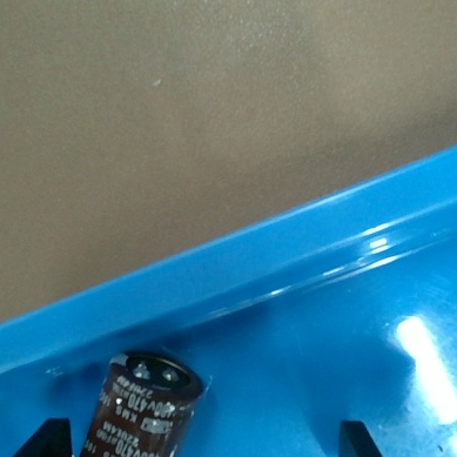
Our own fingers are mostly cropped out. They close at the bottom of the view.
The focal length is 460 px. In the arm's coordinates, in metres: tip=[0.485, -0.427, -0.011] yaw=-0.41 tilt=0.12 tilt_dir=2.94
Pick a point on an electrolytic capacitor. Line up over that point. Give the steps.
Electrolytic capacitor: at (150, 392)
Spot straight below the gripper: (205, 446)
Offset right in the image ≈ -0.009 m
Offset up in the image ≈ 0.033 m
Image right, in the arm's axes = (cos(yaw), sin(yaw)) = (cos(-0.41), sin(-0.41)) = (0.917, -0.399)
Image up, in the arm's axes = (-sin(yaw), cos(yaw)) = (0.399, 0.917)
Move = offset right × image right + offset up × image up = -0.009 × (0.917, -0.399) + 0.033 × (0.399, 0.917) = (0.005, 0.034) m
New position = tip + move = (0.485, -0.427) + (0.005, 0.034) = (0.490, -0.393) m
Length of the move = √(0.005² + 0.034²) = 0.034 m
Lined up to begin with (within 0.02 m)? 0.034 ≥ 0.02, so no
